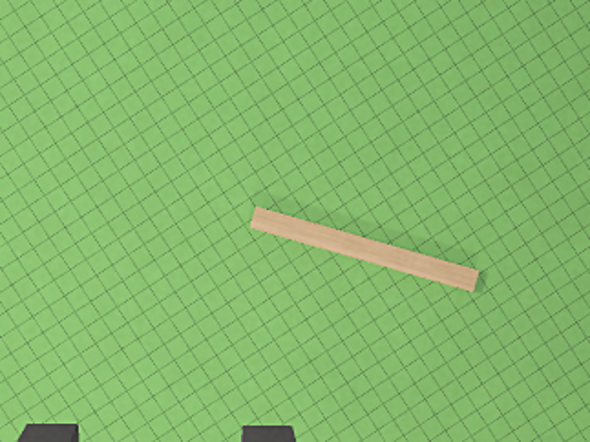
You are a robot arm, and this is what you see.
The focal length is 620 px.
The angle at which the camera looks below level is 84°.
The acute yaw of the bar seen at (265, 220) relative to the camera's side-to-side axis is 16°.
